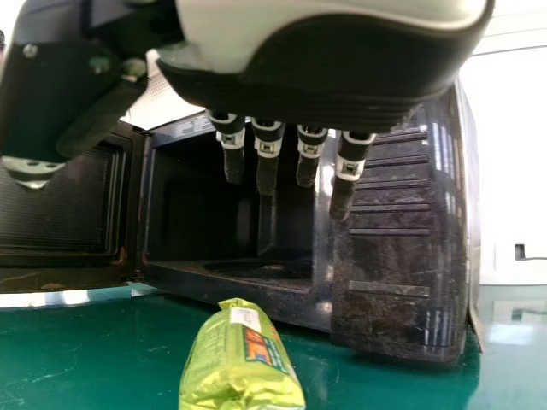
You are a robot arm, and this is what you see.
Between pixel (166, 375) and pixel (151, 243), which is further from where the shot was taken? pixel (151, 243)
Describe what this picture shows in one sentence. A black and white robot hand hovers in front of an open black microwave on a shiny green surface, with a yellow-green packet lying in front of it.
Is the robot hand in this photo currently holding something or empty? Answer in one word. Empty
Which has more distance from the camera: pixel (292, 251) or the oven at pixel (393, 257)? pixel (292, 251)
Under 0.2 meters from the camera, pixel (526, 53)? Nope.
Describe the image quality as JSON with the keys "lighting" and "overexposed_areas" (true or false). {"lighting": "bright background with a dark foreground", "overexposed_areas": true}
